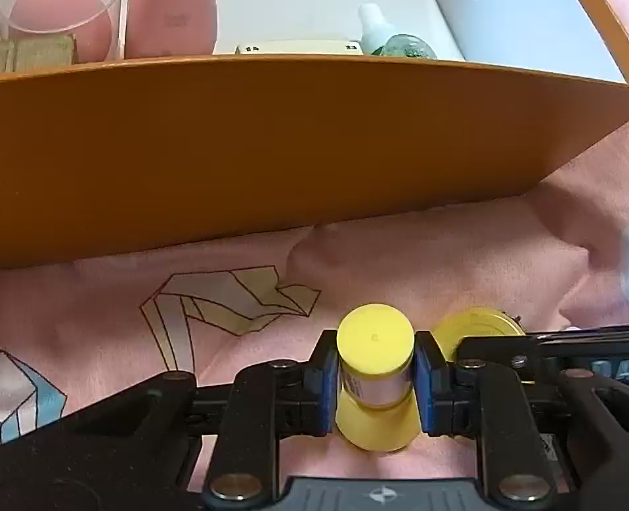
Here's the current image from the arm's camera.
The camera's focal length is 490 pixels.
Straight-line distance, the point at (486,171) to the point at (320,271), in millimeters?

92

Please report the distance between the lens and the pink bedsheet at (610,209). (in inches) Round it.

9

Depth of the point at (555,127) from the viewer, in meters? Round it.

0.19

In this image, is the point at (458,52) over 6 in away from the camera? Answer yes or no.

yes

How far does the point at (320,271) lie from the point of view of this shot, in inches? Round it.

9

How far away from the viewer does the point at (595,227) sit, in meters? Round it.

0.24

